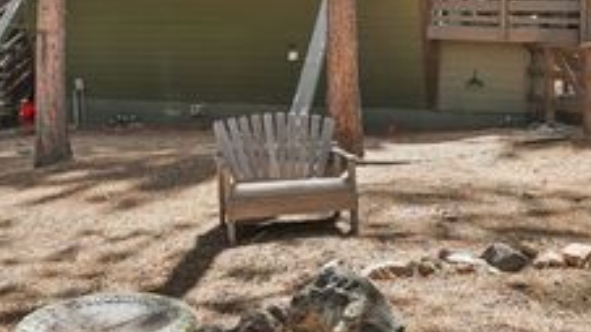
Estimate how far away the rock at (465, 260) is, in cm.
515.4
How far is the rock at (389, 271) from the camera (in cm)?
504.3
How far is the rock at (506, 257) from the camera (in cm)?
519.9
